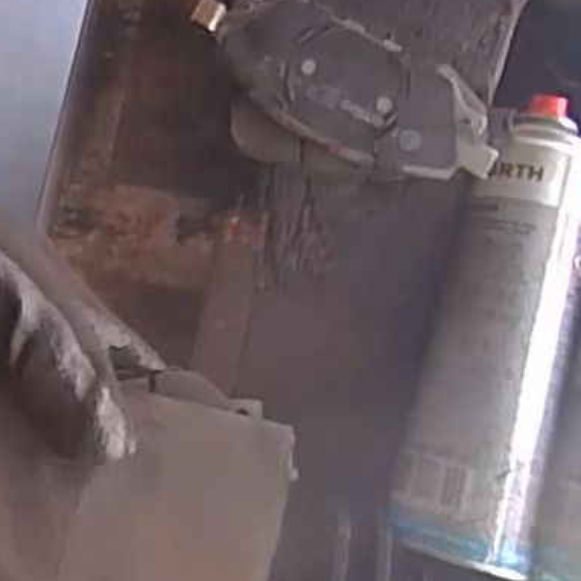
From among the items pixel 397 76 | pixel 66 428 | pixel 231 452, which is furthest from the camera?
pixel 397 76

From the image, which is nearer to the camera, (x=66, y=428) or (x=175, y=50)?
(x=66, y=428)

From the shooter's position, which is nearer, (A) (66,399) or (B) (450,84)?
(A) (66,399)

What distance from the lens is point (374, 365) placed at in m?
0.438

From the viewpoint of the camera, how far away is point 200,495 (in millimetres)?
288

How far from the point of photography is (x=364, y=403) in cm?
44.1

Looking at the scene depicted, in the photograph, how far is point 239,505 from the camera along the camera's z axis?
290 millimetres

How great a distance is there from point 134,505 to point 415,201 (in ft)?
0.693

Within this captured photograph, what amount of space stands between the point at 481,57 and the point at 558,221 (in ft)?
0.273

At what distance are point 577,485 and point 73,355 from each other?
24.9 centimetres

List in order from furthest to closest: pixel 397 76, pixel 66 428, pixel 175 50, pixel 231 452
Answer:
pixel 175 50 → pixel 397 76 → pixel 231 452 → pixel 66 428

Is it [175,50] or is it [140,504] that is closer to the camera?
[140,504]

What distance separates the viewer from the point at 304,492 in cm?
44.5

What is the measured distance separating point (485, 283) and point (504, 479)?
8.3 centimetres

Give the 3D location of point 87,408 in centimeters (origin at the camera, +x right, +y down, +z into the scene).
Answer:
(-5.7, 3.3, 26.5)

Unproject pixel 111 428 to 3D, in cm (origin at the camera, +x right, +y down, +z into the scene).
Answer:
(-5.0, 3.9, 26.7)

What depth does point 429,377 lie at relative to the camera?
0.435 m

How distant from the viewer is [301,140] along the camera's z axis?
0.418m

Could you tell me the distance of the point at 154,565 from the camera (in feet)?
0.920

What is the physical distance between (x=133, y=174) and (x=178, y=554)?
9.70 inches

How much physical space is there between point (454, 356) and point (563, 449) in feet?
0.197

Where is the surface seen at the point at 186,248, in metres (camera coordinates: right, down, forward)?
(-0.053, -0.021, 0.481)

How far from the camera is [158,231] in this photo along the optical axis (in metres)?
0.478
